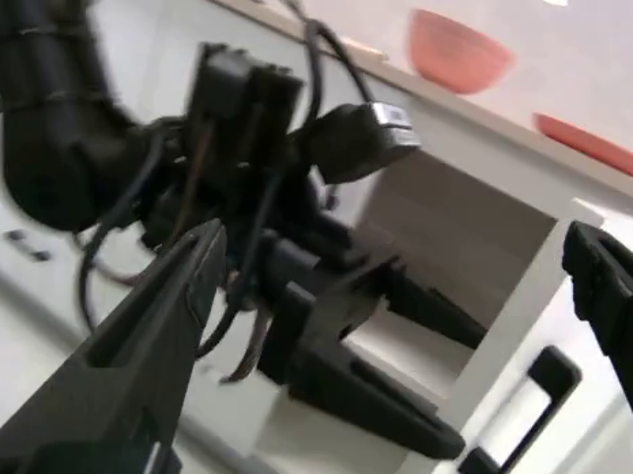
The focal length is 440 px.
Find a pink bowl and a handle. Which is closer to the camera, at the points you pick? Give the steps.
Pink bowl: pixel (460, 60), depth ≈ 52.8 cm
Handle: pixel (17, 237), depth ≈ 87.1 cm
Compare the depths: 52.8 < 87.1
Closer: pink bowl
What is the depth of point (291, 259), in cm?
22.9
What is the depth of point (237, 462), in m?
0.84
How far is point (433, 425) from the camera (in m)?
0.20
